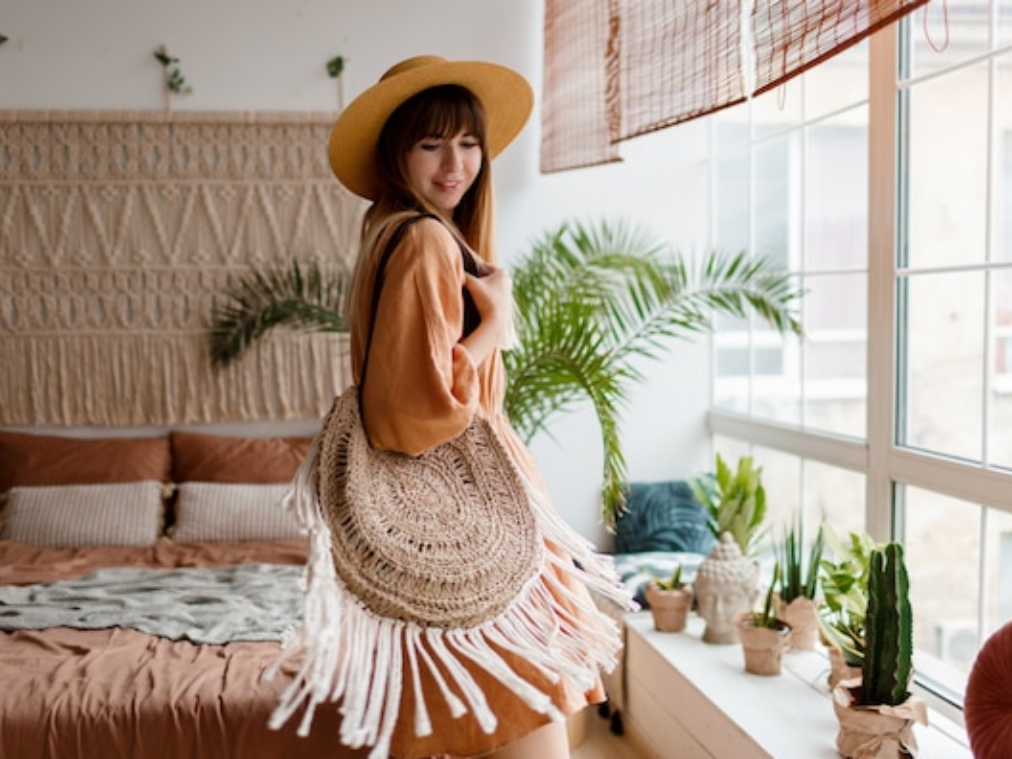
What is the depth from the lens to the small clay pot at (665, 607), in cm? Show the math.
Edge pixels: (658, 583), (658, 632)
Actual size parallel to the image plane: about 14.8 cm
Size in the image = 632 - 583 = 49 px
Focal length: about 1040 px
Distance = focal length * actual size / size in the image = 1040 * 14.8 / 49 = 314.1 cm
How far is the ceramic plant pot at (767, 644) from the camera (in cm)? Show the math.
Edge pixels: (757, 613), (757, 676)
Actual size parallel to the image plane: about 16.7 cm
Size in the image = 676 - 613 = 63 px
Distance = focal length * actual size / size in the image = 1040 * 16.7 / 63 = 275.7 cm
